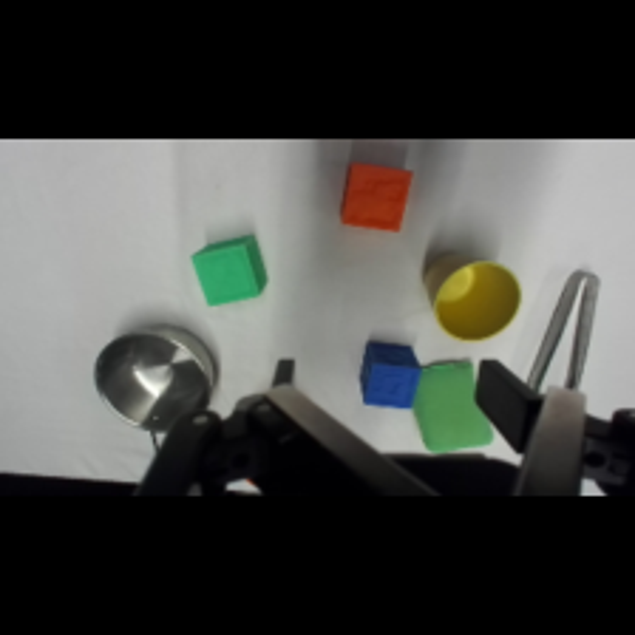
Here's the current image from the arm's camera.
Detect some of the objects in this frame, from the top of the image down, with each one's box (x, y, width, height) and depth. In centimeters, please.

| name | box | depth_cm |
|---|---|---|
| red cube | [343, 164, 71, 68] | 31.7 |
| green cube | [193, 235, 73, 71] | 34.5 |
| yellow cup | [425, 255, 97, 85] | 38.5 |
| metal tongs | [527, 269, 74, 122] | 40.2 |
| metal bowl | [94, 326, 121, 108] | 44.8 |
| blue cube | [360, 343, 62, 65] | 39.0 |
| green sponge | [414, 363, 79, 91] | 40.5 |

